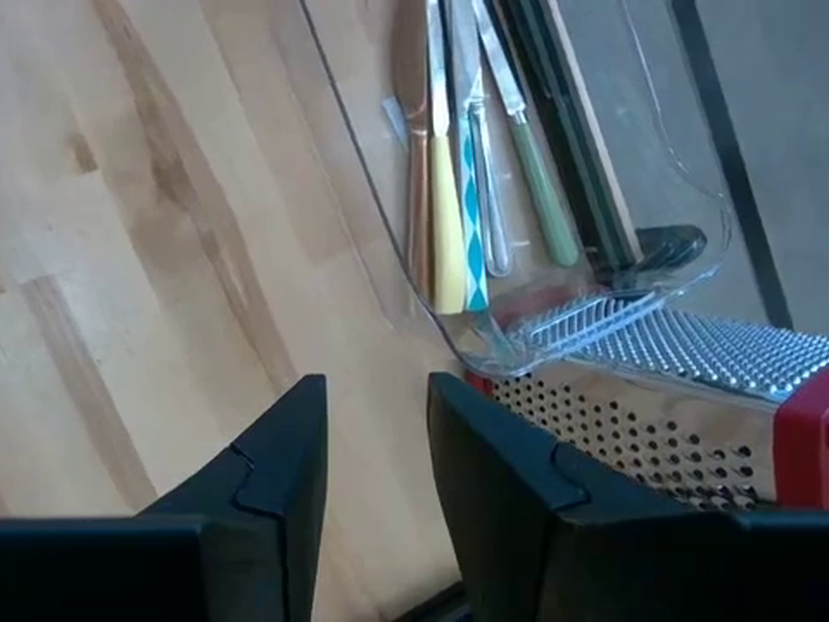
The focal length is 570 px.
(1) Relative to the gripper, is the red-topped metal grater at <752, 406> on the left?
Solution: no
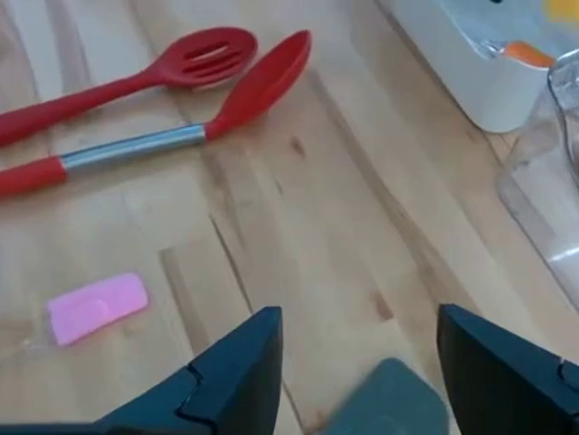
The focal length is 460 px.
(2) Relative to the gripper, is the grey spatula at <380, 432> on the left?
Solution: no
